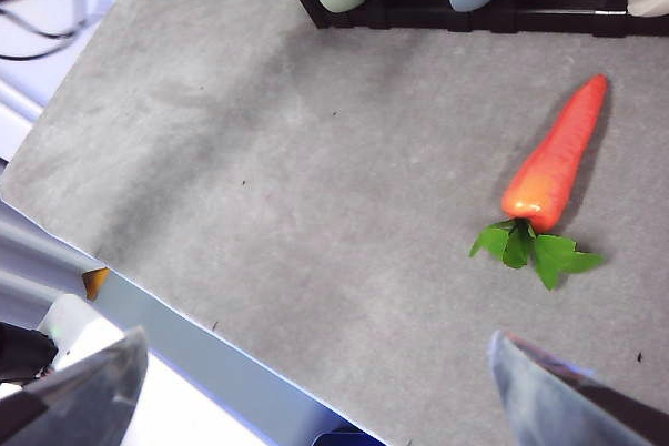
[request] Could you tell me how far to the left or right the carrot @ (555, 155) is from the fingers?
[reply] right: 0.169 metres
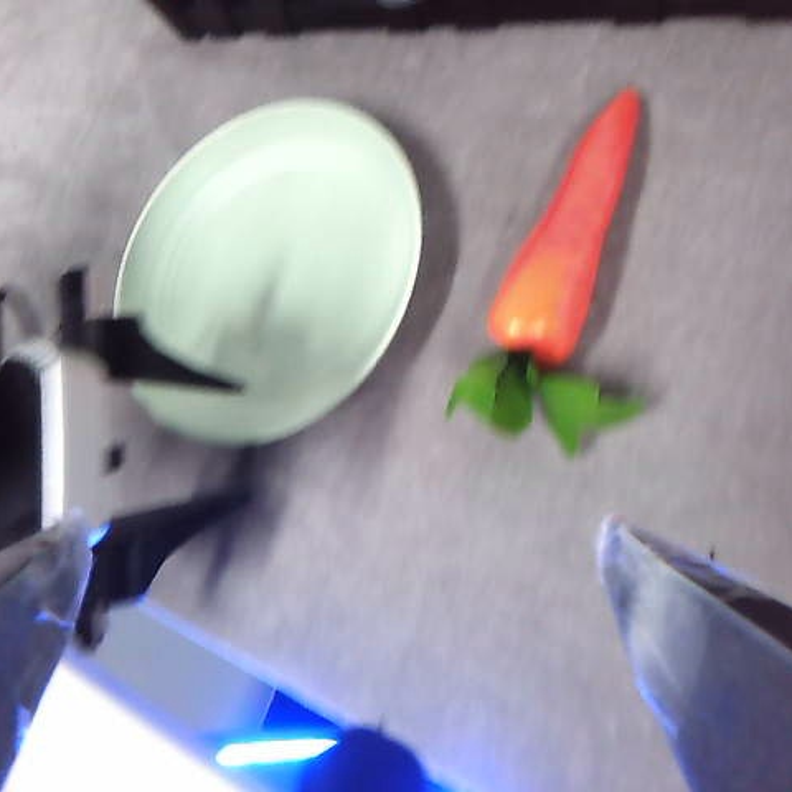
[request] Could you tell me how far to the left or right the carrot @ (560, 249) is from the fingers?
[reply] right: 0.095 metres
